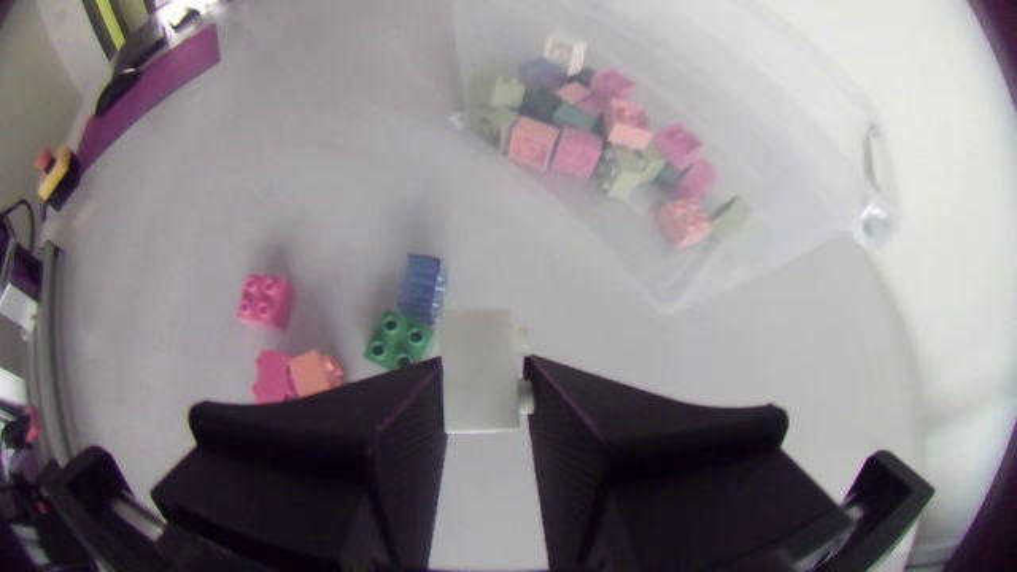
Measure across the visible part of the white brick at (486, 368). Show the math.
Real span ~ 3.5 cm
Edges: (484, 310), (489, 431)
Span in the image = sqrt((489 - 484)**2 + (431 - 310)**2) = 121 px
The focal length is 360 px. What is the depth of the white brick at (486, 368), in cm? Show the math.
Distance from the camera = focal length * real span / span in the image = 360 * 3.5 / 121 = 10.4 cm
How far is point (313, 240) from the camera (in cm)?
23.8
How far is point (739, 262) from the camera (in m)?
0.15
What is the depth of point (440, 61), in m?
0.34
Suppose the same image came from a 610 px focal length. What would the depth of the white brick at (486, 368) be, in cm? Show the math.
Distance from the camera = focal length * real span / span in the image = 610 * 3.5 / 121 = 17.6 cm
